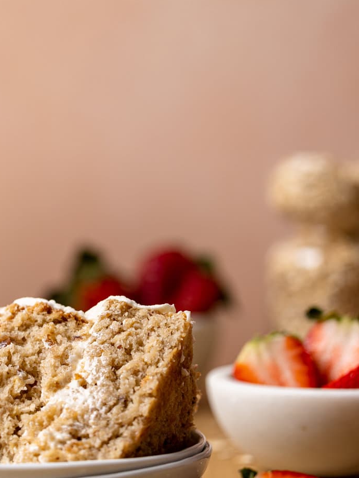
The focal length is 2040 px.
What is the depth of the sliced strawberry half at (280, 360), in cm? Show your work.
Edges: (233, 366), (318, 374)
Real size ≈ 4.0 cm
Size in the image = √((318 - 233)² + (374 - 366)²) = 85 px
Depth = focal length · real size / size in the image = 2040 · 4.0 / 85 = 96.0 cm
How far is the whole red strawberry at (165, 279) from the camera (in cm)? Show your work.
Edges: (141, 266), (195, 266)
Real size ≈ 3.4 cm
Size in the image = 195 - 141 = 54 px
Depth = focal length · real size / size in the image = 2040 · 3.4 / 54 = 128.4 cm
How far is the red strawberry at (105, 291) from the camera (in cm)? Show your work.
Edges: (75, 306), (127, 288)
Real size ≈ 3.4 cm
Size in the image = √((127 - 75)² + (306 - 288)²) = 55 px
Depth = focal length · real size / size in the image = 2040 · 3.4 / 55 = 126.1 cm
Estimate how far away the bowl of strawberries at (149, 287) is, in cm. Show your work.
Edges: (74, 255), (218, 329)
Real size ≈ 10.1 cm
Size in the image = √((218 - 74)² + (329 - 255)²) = 162 px
Depth = focal length · real size / size in the image = 2040 · 10.1 / 162 = 127.2 cm
